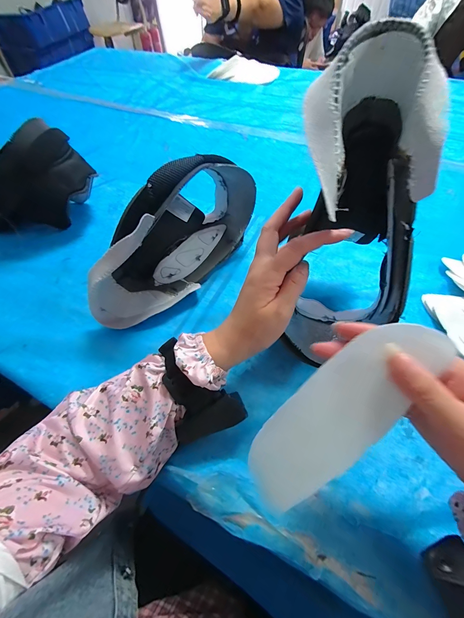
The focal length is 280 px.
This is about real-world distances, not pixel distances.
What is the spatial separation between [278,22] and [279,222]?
1.316m

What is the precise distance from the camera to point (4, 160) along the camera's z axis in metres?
0.412

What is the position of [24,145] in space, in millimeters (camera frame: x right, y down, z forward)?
(-309, -244, 413)

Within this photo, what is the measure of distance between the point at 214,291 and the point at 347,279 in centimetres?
19.8

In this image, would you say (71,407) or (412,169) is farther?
(71,407)

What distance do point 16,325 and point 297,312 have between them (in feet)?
1.291

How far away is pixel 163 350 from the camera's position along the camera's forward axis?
28.2cm

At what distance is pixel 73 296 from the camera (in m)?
0.432

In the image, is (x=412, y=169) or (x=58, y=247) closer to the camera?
(x=412, y=169)

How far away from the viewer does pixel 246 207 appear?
42.3cm

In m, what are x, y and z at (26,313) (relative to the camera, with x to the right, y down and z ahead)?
(-0.305, 0.006, 0.411)

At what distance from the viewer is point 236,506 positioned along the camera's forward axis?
10.36 inches

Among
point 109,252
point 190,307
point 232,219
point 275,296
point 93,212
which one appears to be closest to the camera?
point 275,296

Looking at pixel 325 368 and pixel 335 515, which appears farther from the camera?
pixel 335 515

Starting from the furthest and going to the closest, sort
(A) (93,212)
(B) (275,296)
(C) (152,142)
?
(C) (152,142)
(A) (93,212)
(B) (275,296)

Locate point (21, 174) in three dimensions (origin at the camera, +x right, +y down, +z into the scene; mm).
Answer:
(-320, -204, 421)

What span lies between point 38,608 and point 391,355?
11.82 inches

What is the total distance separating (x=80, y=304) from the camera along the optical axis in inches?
16.66

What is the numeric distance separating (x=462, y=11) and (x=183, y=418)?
4.378 feet

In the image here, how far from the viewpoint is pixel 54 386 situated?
346 mm

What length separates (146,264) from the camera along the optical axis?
0.403 m

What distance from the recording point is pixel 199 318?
0.390 meters

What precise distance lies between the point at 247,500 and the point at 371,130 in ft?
1.191
